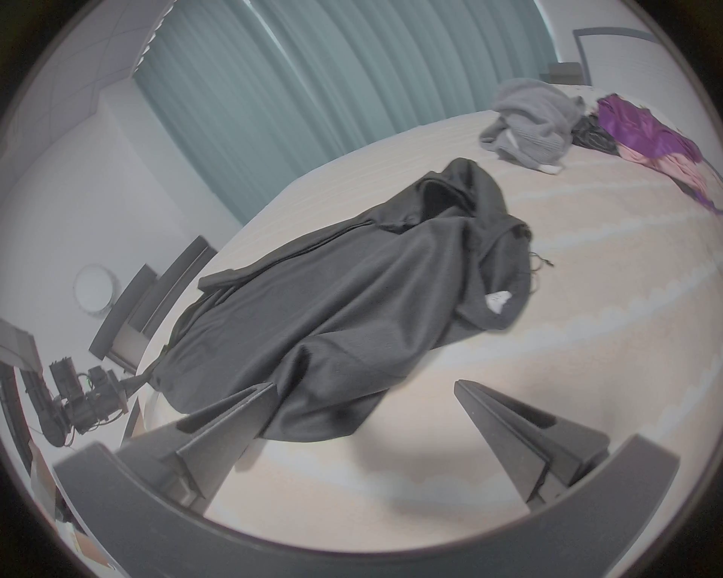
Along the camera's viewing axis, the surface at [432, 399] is 0.10 m out.
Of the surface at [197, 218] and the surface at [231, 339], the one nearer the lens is the surface at [231, 339].
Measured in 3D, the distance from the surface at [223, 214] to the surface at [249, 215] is 0.33 m.
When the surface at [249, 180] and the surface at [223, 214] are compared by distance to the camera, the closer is the surface at [249, 180].
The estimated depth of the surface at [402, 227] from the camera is 0.20 m.
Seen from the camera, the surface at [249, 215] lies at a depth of 2.01 m.
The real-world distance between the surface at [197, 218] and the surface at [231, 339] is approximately 2.32 m.
